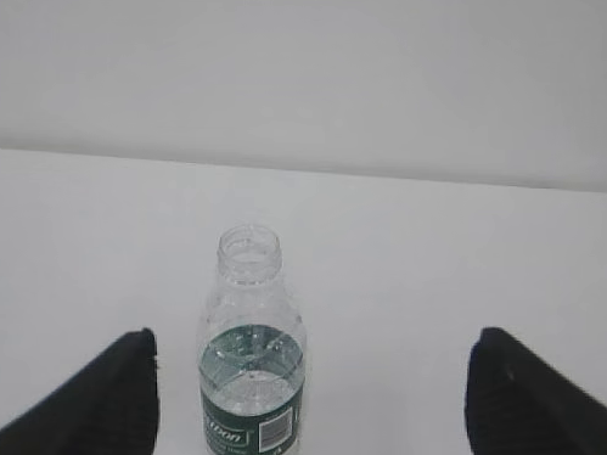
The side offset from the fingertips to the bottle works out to 1.0 inches left.
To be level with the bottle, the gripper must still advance 5.6 inches.
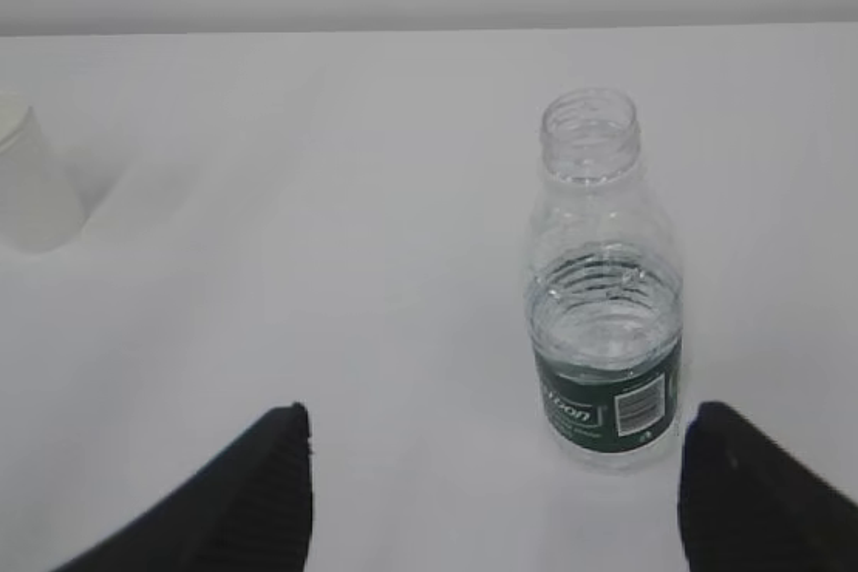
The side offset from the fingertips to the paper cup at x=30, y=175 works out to 10.4 inches left.
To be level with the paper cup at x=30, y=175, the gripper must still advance 13.5 inches.
